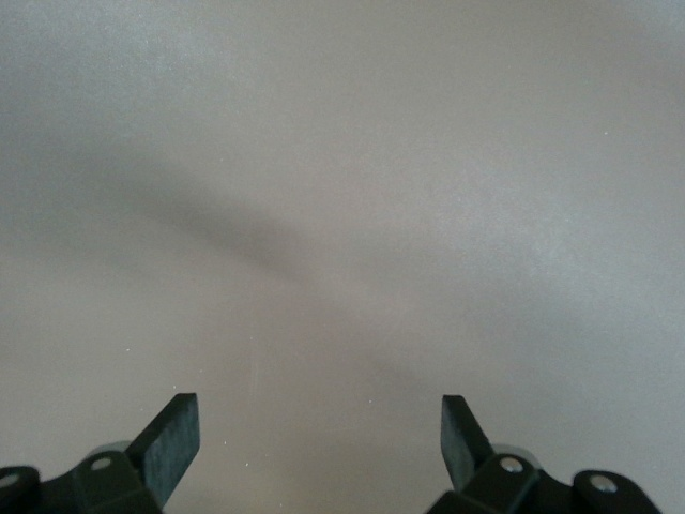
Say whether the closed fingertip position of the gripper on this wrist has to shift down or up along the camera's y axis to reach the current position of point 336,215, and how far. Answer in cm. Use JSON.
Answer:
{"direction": "up", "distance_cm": 9.3}

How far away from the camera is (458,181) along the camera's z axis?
277 millimetres

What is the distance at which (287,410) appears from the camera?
1.027ft

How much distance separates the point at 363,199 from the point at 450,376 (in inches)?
5.90

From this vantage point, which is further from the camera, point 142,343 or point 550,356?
point 550,356

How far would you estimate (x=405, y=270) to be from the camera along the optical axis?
0.291 m

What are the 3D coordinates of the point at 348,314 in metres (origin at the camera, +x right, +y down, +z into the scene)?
(0.002, 0.038, 0.297)

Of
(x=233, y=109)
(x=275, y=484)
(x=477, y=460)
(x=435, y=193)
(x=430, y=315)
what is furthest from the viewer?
(x=275, y=484)

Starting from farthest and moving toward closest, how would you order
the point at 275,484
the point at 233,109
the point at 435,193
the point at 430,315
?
the point at 275,484
the point at 430,315
the point at 435,193
the point at 233,109

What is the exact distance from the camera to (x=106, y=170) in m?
0.262

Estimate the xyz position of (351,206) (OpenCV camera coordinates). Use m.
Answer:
(0.004, -0.037, 0.277)

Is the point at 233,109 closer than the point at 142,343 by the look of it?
Yes

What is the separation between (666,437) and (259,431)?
33.3 centimetres

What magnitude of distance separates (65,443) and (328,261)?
241mm

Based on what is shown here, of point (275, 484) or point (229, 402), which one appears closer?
point (229, 402)

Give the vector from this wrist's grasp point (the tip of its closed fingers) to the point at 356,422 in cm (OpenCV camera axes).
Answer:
(1.9, 6.2, 15.5)

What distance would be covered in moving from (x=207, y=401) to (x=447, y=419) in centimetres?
22.2

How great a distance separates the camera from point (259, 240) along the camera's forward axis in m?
0.279

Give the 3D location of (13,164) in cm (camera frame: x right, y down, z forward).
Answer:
(-20.9, -6.1, 25.8)

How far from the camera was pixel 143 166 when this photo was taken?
26.3cm

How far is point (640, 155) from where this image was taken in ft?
0.920

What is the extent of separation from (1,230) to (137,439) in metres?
0.232

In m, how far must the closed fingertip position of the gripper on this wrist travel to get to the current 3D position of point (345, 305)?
0.135

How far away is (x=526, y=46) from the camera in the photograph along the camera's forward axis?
259mm

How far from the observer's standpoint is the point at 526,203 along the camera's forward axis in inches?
11.19

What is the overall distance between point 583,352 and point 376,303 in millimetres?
168

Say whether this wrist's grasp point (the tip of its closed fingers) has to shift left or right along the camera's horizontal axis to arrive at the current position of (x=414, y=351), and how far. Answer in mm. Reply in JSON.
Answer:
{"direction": "right", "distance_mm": 61}
